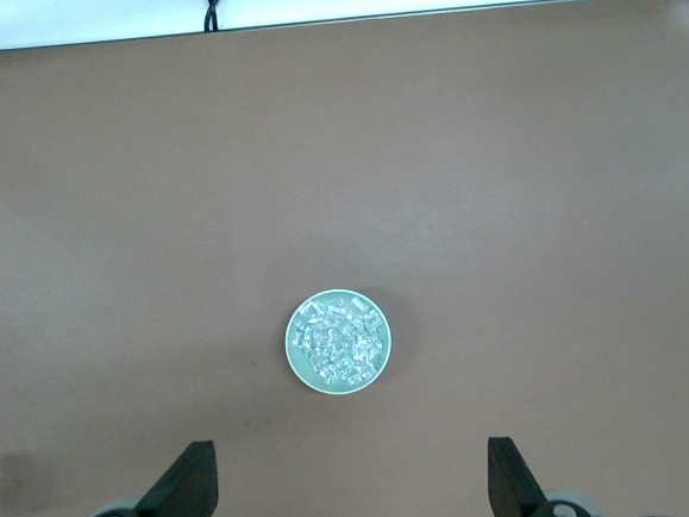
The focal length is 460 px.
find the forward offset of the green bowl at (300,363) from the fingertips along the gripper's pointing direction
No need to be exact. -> 42 centimetres
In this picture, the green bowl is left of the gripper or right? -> Left
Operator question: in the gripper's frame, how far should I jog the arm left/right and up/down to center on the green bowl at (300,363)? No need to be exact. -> 9 centimetres to the left, then 10 centimetres down
